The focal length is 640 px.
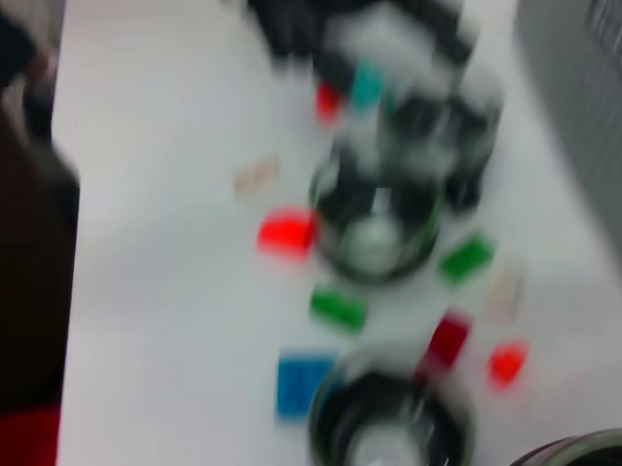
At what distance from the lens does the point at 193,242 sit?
0.41 m

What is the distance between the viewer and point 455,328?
35.0 cm

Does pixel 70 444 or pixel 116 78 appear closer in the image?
pixel 70 444

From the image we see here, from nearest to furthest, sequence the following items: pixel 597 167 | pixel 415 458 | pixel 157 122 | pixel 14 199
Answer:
pixel 415 458
pixel 597 167
pixel 157 122
pixel 14 199

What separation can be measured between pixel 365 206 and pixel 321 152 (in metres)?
0.06

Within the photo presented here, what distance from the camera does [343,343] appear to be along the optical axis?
0.36 meters

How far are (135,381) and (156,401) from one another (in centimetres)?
1.7

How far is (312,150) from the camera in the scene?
1.462ft

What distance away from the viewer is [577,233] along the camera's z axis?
1.278ft

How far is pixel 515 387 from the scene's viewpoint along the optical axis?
1.111ft

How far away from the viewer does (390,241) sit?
0.40 meters

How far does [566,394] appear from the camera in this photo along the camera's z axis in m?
0.33

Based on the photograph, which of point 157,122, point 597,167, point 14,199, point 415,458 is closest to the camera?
point 415,458

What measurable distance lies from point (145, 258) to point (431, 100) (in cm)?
20.7

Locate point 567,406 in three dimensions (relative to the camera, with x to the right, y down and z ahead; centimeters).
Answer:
(13.2, 9.0, 33.1)

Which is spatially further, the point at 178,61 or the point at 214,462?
the point at 178,61

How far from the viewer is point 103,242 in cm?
41.3

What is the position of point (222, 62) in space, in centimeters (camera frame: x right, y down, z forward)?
(-6.9, -13.3, 50.5)

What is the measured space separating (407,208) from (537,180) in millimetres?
92

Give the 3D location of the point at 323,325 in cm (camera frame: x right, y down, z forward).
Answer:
(0.7, 5.4, 36.7)

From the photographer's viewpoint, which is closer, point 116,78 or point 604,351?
point 604,351

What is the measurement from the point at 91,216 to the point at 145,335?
0.10 metres
